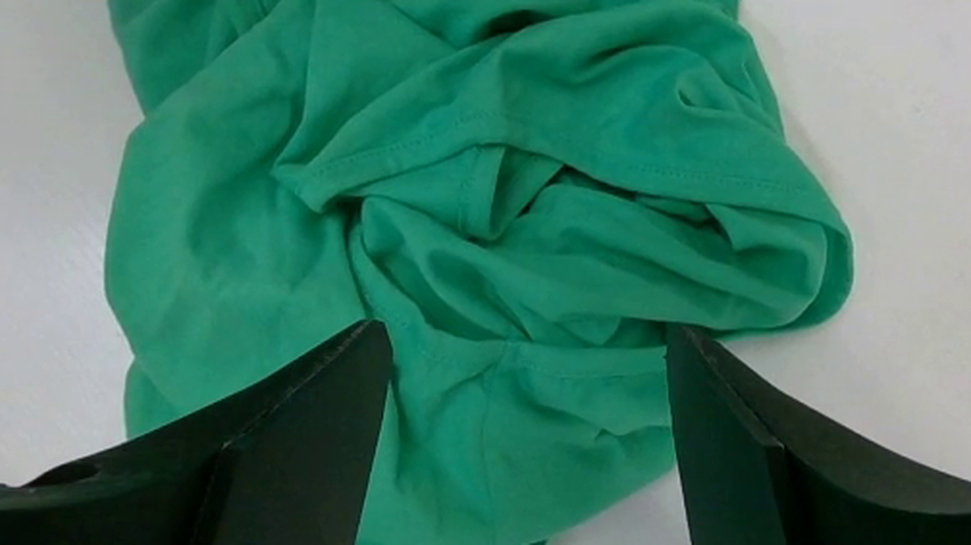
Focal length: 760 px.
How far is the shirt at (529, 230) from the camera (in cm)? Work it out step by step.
Real size ≈ 23.9 cm
Opposite edges: (108, 230), (846, 230)
Size in the image = 846 - 108 = 738 px
Distance from the camera = focal length · real size / size in the image = 760 · 23.9 / 738 = 24.6 cm
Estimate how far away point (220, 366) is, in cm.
24.3
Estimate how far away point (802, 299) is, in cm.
24.9
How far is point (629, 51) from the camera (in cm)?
25.1
